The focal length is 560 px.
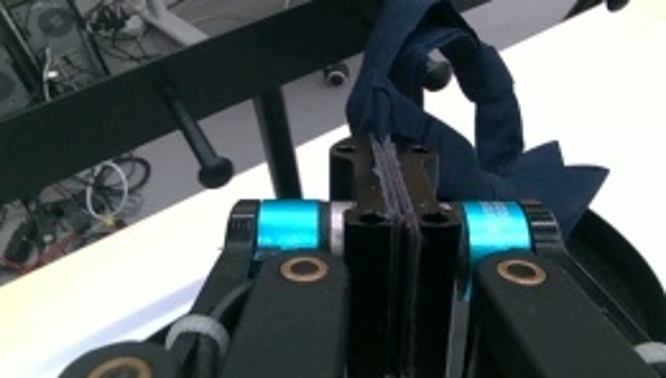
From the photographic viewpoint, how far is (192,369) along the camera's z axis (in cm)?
6.0

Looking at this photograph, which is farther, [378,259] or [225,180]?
[225,180]

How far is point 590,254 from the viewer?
30.7 cm

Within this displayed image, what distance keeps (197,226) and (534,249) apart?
32.0 centimetres

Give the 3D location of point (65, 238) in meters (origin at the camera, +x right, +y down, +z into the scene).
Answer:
(-0.592, 0.109, 1.219)

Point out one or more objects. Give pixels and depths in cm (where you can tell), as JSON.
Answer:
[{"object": "black peg rack", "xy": [205, 93], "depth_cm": 16.8}, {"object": "cloth", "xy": [452, 85]}]

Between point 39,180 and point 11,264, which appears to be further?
point 11,264

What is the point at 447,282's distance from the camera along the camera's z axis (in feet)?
0.280

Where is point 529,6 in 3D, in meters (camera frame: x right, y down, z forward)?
(0.583, -0.543, 1.621)

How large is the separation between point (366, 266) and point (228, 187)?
331mm

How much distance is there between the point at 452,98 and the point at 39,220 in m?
1.117

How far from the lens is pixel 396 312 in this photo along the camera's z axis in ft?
0.290

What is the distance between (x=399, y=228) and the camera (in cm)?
8.5

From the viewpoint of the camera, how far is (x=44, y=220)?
4.088 ft

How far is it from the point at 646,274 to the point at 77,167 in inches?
10.10

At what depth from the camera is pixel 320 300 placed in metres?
0.065

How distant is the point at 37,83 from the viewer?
4.315 feet

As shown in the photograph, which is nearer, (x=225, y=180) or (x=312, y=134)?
(x=225, y=180)
